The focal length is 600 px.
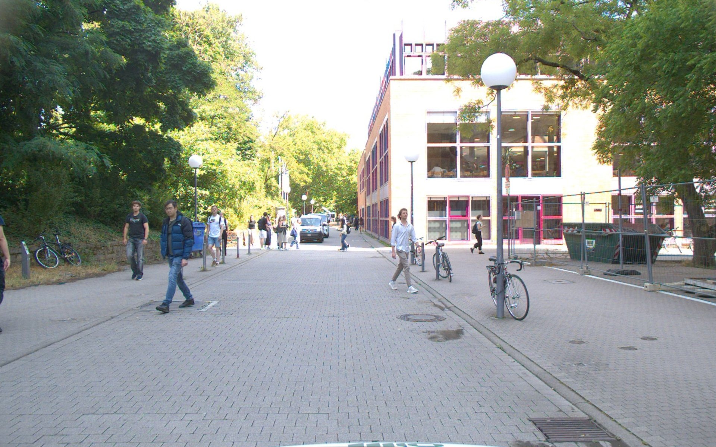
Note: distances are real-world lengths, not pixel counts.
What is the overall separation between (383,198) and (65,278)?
88.8ft

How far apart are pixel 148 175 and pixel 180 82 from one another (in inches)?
147

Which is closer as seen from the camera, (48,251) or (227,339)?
(227,339)

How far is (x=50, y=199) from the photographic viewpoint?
16229 millimetres

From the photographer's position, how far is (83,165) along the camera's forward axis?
15314mm

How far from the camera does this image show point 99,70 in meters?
15.4

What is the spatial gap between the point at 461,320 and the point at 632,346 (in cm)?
285

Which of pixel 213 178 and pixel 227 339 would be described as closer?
pixel 227 339

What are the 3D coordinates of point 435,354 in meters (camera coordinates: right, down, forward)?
(0.85, 1.52, 7.14)

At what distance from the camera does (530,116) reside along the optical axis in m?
34.6

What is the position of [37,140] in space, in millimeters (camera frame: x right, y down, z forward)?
(-8752, -2014, 16119)

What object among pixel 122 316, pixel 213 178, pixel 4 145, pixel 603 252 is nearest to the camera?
pixel 122 316

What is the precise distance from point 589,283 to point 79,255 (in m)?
13.6

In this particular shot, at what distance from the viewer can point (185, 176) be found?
1279 inches

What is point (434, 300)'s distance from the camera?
483 inches

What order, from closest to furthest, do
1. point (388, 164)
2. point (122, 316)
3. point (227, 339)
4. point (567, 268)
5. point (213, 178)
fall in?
point (227, 339) → point (122, 316) → point (567, 268) → point (213, 178) → point (388, 164)

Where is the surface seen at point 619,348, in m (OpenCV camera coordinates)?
(3.05, 1.46, 7.17)

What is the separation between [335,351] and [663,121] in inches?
309

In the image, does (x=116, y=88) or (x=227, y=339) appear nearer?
(x=227, y=339)

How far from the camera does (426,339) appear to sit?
8072 millimetres

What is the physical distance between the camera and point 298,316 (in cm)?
995

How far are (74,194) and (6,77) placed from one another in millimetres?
4961

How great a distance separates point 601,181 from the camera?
34733 mm
